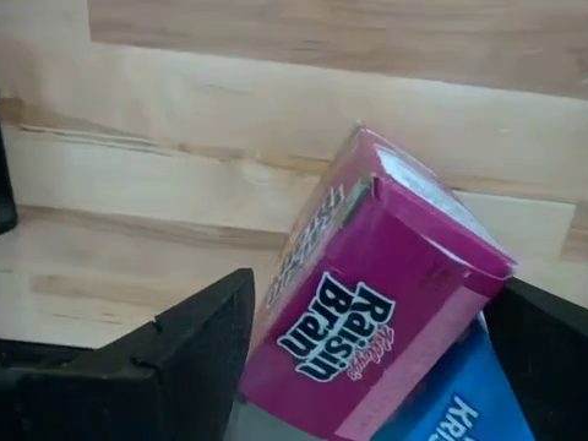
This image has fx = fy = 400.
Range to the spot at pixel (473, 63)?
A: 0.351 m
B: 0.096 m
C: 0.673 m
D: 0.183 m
D
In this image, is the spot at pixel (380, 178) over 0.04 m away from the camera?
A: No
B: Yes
B
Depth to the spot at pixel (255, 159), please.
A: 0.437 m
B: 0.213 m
B
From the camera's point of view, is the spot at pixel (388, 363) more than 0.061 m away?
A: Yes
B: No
A
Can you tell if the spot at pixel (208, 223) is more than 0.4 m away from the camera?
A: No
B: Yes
A
